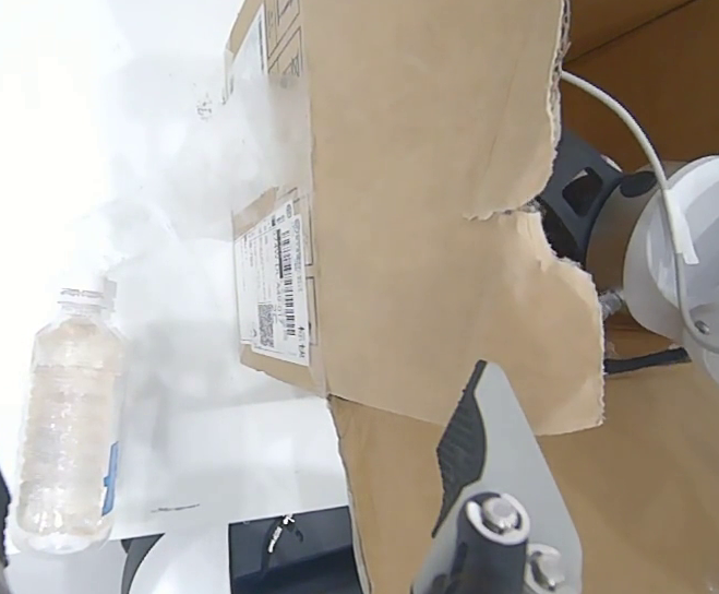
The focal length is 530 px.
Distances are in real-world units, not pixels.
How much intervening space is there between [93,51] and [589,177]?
31.6 cm

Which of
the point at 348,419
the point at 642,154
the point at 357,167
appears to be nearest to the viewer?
the point at 357,167

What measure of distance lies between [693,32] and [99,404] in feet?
1.528

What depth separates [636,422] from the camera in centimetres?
31.0

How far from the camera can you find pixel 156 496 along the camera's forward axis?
35.7cm

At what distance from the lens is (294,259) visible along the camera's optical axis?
0.253m

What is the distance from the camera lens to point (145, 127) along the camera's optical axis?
359mm

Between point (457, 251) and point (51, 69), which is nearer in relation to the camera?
point (457, 251)

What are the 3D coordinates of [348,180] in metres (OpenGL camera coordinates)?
(-0.004, 0.043, -0.203)

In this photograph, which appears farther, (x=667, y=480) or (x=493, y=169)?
(x=667, y=480)

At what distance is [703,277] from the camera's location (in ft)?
0.812

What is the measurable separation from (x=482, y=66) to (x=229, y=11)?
30.8cm

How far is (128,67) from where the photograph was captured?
1.161ft

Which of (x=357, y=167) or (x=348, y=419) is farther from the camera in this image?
(x=348, y=419)

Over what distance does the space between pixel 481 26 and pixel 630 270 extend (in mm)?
156

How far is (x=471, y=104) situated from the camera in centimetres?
15.6

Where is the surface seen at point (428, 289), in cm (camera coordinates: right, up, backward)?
(2.0, 0.2, -17.3)

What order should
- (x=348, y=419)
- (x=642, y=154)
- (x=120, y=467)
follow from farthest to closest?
1. (x=642, y=154)
2. (x=120, y=467)
3. (x=348, y=419)

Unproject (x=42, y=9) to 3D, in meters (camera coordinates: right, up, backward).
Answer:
(-0.212, 0.201, -0.326)

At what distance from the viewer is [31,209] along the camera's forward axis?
32.2 cm

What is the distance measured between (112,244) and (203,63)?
149mm

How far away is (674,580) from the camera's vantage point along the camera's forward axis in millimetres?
276

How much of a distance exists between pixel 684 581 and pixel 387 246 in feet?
0.757
